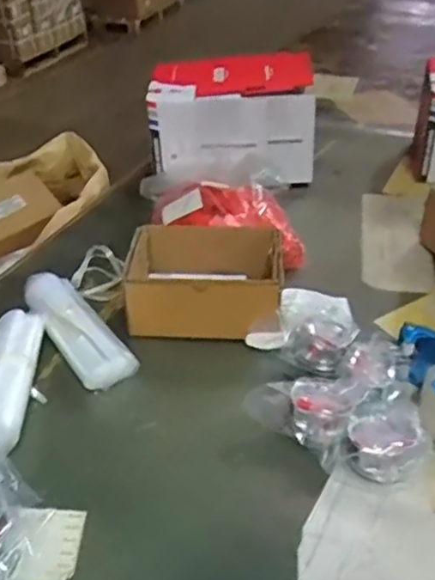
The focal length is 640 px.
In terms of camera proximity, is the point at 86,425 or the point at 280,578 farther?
the point at 86,425

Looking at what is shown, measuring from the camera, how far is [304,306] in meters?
0.816

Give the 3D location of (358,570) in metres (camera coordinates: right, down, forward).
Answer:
(0.127, 0.254, 0.578)

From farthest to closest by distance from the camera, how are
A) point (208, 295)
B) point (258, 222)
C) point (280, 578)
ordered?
point (258, 222), point (208, 295), point (280, 578)

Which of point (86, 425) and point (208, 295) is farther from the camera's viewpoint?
point (208, 295)

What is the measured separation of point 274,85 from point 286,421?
0.637 meters

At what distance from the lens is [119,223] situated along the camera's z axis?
118.5 cm

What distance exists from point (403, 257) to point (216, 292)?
13.59 inches

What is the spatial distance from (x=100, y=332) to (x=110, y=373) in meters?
0.063

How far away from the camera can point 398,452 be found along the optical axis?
63.5 centimetres

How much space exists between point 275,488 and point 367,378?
15.8cm

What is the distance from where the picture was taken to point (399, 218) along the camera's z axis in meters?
1.073

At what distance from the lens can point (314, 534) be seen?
608 millimetres

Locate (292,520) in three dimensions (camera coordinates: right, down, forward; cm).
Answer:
(7.4, 22.8, 63.1)

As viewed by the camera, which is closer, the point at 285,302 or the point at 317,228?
the point at 285,302

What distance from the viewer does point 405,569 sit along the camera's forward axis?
58.1 centimetres

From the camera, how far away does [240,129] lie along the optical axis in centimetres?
110.3

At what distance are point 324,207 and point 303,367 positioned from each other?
1.471ft

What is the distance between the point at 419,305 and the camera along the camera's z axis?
867 mm

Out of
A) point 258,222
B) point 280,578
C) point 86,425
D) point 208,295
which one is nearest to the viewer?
point 280,578

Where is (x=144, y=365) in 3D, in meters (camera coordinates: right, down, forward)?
(-0.091, 0.094, 0.789)

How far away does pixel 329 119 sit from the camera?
4.442ft

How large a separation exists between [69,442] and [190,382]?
0.162m
